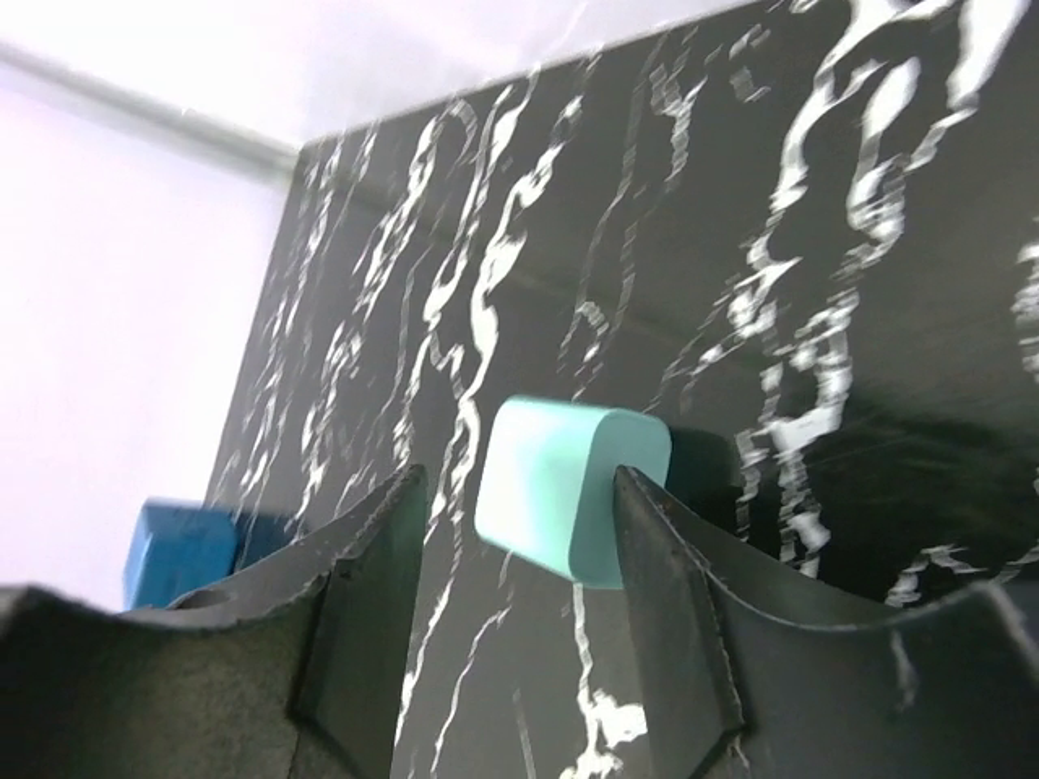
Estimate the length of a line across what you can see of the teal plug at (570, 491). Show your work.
Physical span ≈ 4.1 cm
Endpoints: (553, 572), (590, 406)
Span in pixels = √((590 − 553)² + (572 − 406)²) = 170 px
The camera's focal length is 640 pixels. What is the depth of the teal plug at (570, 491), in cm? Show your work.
Depth = focal length × physical span / span in pixels = 640 × 4.1 / 170 = 15.4 cm
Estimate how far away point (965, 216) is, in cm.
11.8
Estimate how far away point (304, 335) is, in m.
0.427
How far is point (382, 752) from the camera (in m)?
0.105
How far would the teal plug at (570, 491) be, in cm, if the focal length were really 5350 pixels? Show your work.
Depth = focal length × physical span / span in pixels = 5350 × 4.1 / 170 = 129.0 cm
